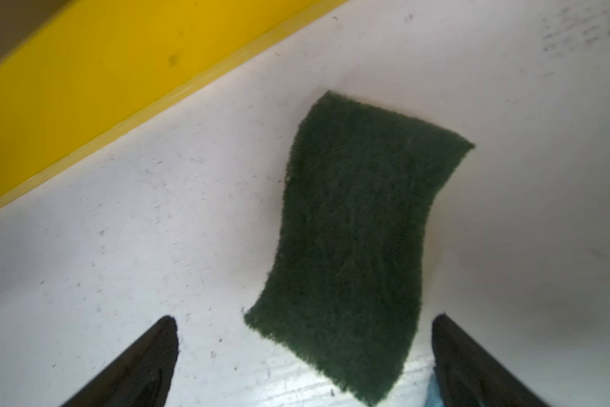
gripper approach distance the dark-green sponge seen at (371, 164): 4.6 centimeters
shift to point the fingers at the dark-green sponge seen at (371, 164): right 2.9 centimeters, up 4.0 centimeters
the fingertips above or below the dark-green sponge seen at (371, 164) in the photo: below
